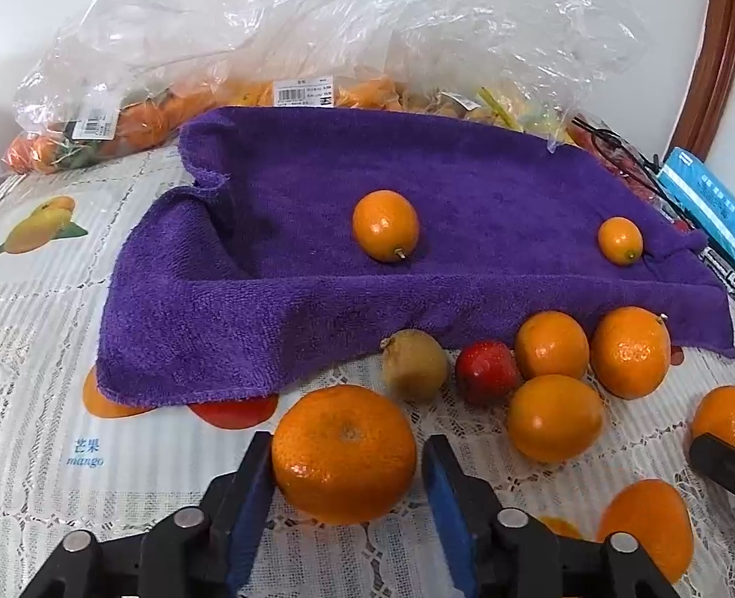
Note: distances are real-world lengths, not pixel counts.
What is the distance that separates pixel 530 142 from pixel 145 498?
368 millimetres

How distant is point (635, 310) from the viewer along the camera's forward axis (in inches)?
5.88

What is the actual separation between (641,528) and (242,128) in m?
0.303

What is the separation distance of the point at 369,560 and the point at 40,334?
0.173 metres

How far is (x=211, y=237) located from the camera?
14.5 cm

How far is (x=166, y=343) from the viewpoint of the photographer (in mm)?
117

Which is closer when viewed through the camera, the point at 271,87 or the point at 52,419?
the point at 52,419

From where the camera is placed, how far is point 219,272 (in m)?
0.139

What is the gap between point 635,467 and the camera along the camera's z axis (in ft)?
0.423

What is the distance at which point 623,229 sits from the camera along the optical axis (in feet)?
0.732

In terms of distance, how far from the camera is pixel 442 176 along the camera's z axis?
11.08 inches

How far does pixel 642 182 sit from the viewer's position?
0.325 meters

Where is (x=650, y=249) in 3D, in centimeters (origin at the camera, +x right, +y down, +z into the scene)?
(21.9, -4.5, 24.2)

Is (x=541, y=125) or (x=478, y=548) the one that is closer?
(x=478, y=548)

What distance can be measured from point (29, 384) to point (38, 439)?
30 mm

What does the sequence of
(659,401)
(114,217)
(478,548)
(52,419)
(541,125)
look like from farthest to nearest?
(541,125) → (114,217) → (659,401) → (52,419) → (478,548)

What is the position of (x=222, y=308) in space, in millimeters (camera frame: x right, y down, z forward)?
(-45, 2, 115)

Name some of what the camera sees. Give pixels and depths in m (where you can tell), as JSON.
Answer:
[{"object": "purple towel", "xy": [293, 284], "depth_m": 0.120}, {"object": "lace tablecloth", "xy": [9, 381]}, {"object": "big mandarin", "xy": [345, 453], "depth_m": 0.094}]
